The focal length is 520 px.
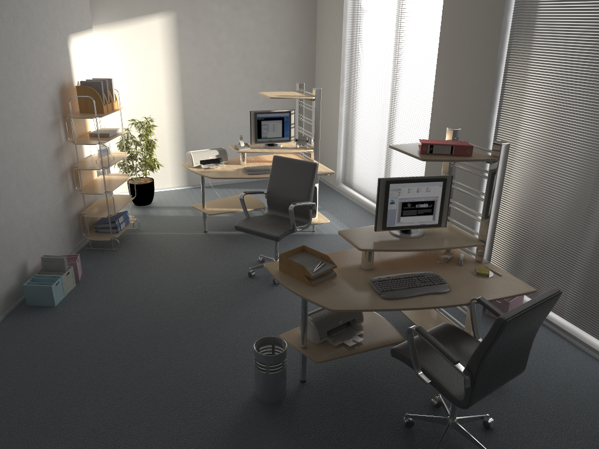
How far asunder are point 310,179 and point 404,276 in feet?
5.62

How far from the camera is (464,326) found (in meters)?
3.81

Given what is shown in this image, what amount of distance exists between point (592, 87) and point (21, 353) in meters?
4.47

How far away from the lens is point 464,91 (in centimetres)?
472

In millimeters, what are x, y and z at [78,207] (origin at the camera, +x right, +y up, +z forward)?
(-2295, 173, 5376)

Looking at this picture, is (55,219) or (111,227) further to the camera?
(111,227)

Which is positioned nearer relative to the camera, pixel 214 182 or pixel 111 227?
pixel 111 227

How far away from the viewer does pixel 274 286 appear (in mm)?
4718

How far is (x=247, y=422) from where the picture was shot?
123 inches

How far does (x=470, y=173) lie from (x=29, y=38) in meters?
4.05

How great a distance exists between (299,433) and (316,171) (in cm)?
241

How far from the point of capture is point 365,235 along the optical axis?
141 inches

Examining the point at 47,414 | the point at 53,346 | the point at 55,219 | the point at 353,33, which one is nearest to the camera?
the point at 47,414

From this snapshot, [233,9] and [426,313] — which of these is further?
[233,9]

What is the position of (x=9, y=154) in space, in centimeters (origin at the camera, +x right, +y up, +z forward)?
(-235, 57, 419)

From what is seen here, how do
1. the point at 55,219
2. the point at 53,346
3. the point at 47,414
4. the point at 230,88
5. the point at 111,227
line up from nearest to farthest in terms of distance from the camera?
the point at 47,414 < the point at 53,346 < the point at 55,219 < the point at 111,227 < the point at 230,88

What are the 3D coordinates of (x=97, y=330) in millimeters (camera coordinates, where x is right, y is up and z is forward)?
(-1570, -820, 4030)

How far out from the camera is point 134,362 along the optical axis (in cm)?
366

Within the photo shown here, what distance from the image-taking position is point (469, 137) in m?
4.74

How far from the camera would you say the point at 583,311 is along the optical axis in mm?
3936

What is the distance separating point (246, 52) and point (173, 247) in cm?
309

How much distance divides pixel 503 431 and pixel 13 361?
3286 millimetres

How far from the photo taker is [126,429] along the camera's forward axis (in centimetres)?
307
